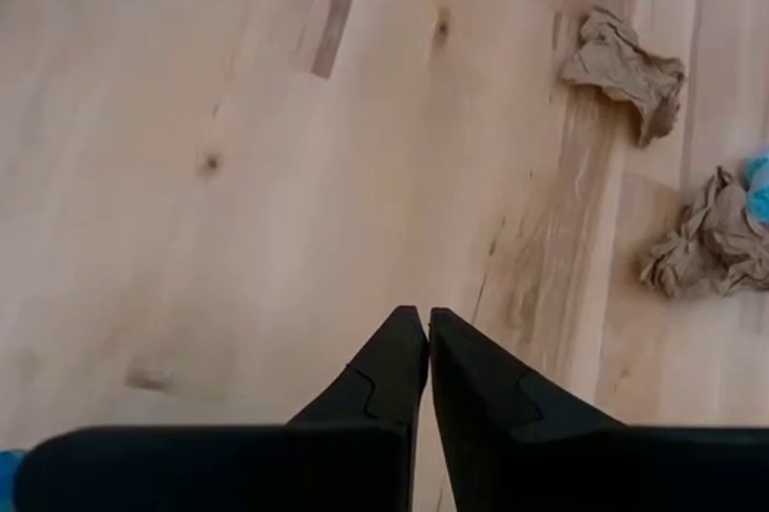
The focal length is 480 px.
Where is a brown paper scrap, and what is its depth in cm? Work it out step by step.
Location: (639, 76)
Opposite edges: (580, 47), (675, 113)
Size in the image = sqrt((675 - 580)**2 + (113 - 47)**2) = 116 px
Actual size ~ 6.7 cm
Depth = focal length * actual size / size in the image = 480 * 6.7 / 116 = 27.7 cm
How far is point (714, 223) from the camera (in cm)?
28.2
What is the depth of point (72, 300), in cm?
18.5
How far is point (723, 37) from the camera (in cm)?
33.2
